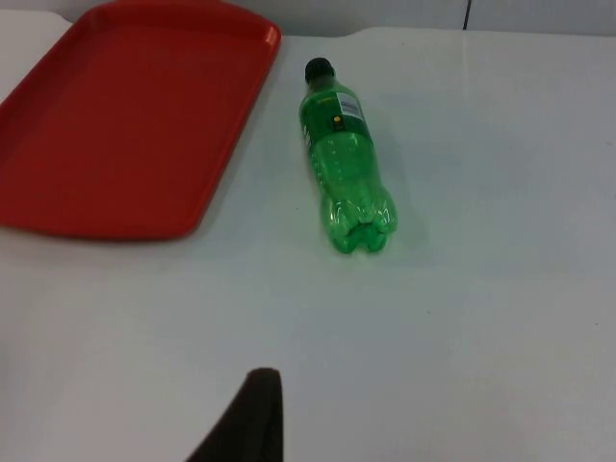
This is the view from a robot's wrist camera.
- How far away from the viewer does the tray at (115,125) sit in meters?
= 0.608
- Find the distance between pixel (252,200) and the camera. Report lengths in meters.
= 0.539
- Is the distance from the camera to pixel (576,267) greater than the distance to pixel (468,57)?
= no
